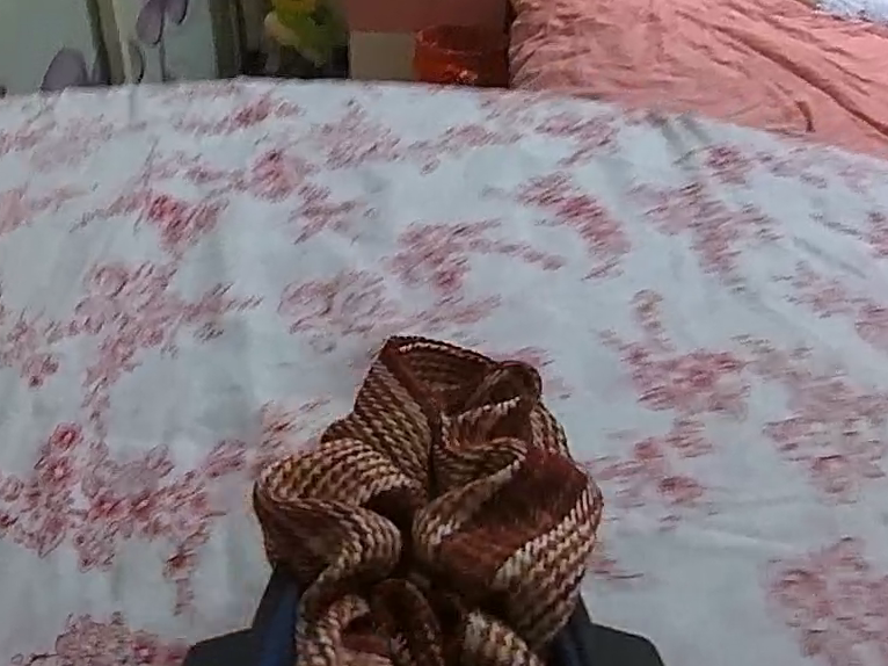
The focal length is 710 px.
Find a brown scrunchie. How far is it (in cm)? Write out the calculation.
Pixel: (437, 529)
Opposite edges: (299, 611), (578, 590)
Size in the image = √((578 − 299)² + (611 − 590)²) = 280 px
True size ≈ 4.1 cm
Distance from the camera = focal length × true size / size in the image = 710 × 4.1 / 280 = 10.4 cm
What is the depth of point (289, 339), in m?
0.214
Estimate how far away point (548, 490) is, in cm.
10.9
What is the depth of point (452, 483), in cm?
11.6
